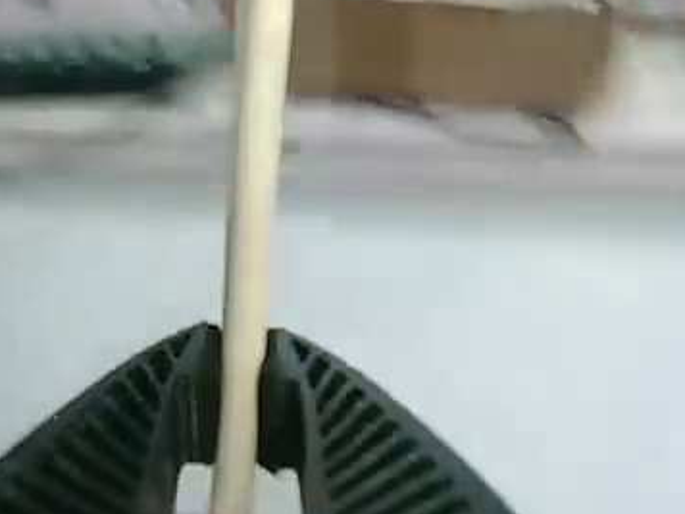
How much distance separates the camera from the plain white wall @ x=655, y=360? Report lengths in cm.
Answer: 44.8 cm
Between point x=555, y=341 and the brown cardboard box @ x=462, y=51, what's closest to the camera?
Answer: The brown cardboard box @ x=462, y=51
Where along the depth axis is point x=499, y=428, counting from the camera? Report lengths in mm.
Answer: 485 mm
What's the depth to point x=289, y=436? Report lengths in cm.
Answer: 12.0 cm
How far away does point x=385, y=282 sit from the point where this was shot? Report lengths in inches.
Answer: 18.3 in
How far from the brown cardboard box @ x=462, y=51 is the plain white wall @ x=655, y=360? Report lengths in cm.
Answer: 18.6 cm
